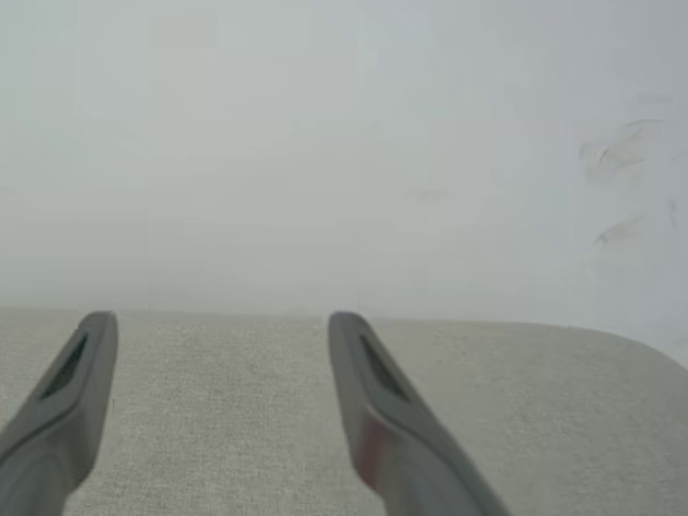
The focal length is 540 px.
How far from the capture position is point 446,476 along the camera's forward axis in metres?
0.073

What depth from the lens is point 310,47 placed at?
562mm

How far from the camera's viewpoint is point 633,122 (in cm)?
62.8

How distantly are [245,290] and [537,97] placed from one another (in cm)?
37.8

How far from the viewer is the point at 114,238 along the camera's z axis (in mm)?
621

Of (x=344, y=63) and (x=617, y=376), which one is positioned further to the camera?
(x=344, y=63)

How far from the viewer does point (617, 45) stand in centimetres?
59.6

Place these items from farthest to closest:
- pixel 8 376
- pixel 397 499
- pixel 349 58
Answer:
pixel 349 58 → pixel 8 376 → pixel 397 499

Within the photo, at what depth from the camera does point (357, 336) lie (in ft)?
0.323

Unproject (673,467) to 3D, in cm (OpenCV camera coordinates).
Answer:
(19.7, 12.8, 36.1)

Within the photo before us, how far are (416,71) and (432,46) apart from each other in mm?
27

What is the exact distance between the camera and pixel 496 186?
25.29 inches

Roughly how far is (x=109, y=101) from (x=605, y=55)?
19.95 inches

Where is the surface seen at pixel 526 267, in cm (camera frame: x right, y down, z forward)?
(20.7, 1.2, 68.6)

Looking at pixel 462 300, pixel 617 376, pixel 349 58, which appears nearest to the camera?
pixel 617 376

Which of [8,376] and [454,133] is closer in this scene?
[8,376]

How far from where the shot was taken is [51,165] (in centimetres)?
57.8

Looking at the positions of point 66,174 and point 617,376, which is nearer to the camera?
point 617,376

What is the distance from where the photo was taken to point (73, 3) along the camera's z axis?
51.5cm

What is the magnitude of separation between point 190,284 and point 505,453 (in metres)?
0.433

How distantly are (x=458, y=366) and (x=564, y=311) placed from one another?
1.071ft

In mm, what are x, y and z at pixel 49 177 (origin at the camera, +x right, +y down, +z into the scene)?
(-348, -101, 583)

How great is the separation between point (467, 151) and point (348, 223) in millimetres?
145
